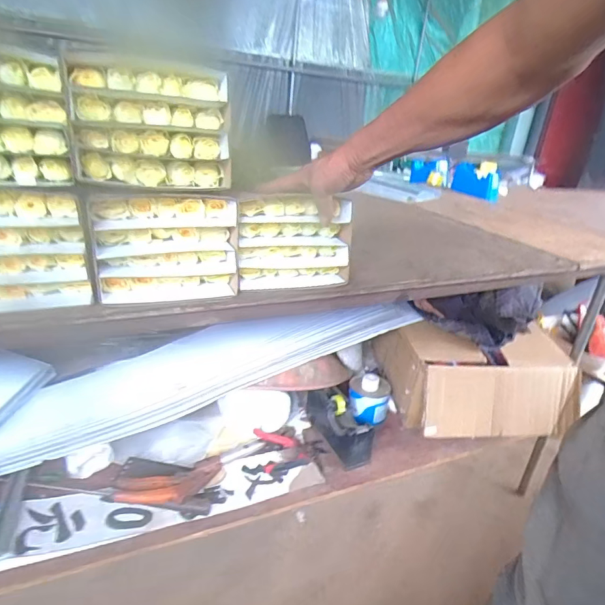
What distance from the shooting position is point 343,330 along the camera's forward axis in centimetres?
94.0

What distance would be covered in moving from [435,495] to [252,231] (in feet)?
3.235

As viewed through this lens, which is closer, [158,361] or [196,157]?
[196,157]

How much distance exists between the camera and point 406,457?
921 mm

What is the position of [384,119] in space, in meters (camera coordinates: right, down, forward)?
(0.095, -0.210, 0.498)

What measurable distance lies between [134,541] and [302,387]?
39.7 centimetres

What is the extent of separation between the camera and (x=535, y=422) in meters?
0.910

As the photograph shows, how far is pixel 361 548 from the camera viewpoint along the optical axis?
1058 mm

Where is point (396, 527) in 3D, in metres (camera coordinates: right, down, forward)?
(0.244, 0.584, 1.120)

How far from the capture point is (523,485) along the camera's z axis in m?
1.249

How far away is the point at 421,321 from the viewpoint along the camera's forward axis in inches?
38.80

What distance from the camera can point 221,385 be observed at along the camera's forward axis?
869 mm

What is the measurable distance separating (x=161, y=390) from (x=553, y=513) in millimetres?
663

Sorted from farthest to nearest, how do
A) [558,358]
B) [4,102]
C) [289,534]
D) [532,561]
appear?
1. [289,534]
2. [558,358]
3. [532,561]
4. [4,102]

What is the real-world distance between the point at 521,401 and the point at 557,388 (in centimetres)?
8.7

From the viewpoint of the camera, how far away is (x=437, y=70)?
42.7cm

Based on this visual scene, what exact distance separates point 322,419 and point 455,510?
1.626 feet

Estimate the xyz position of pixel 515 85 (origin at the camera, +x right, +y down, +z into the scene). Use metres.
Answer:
(0.183, -0.186, 0.368)

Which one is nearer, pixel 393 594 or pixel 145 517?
pixel 145 517

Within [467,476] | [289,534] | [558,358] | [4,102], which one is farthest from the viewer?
[467,476]

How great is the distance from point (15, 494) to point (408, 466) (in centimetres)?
73.0

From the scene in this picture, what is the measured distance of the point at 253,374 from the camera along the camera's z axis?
0.889 m

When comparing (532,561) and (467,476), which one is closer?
(532,561)
